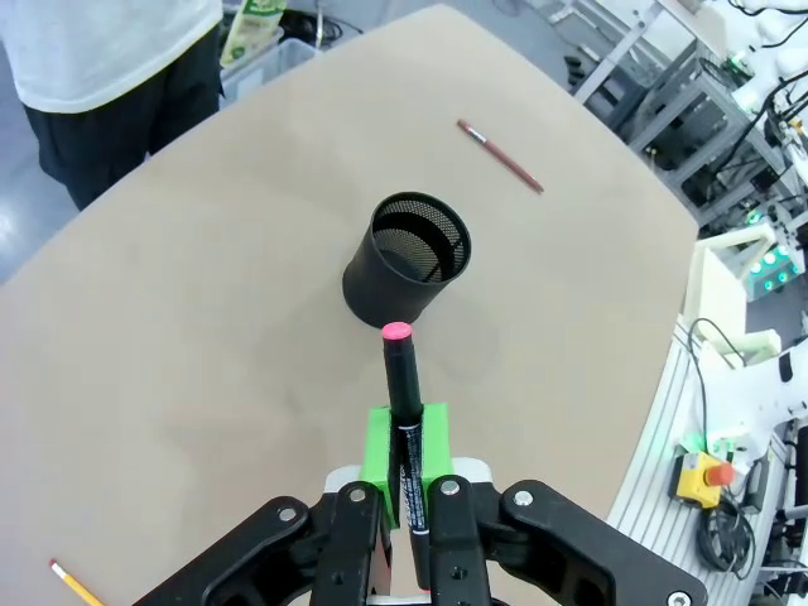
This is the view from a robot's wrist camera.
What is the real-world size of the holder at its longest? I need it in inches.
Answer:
close to 4.8 inches
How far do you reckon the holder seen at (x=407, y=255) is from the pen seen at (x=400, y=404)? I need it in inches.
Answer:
Estimated: 11.4 inches.
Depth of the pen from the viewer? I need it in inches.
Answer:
5.5 inches or so.
